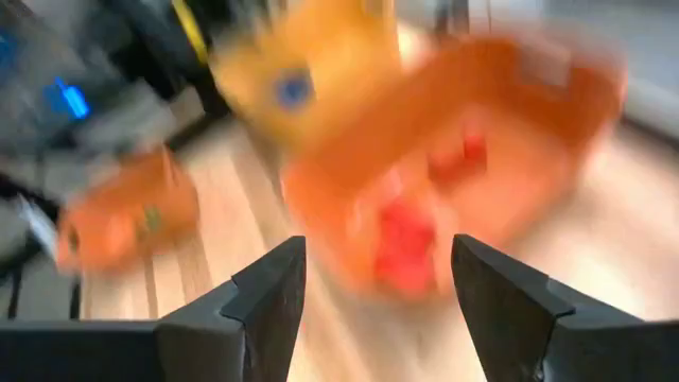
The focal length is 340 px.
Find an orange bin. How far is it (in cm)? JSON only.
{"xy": [125, 221], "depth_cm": 61.0}
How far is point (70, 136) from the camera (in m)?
0.882
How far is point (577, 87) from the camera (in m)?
0.305
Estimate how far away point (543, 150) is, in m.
0.371
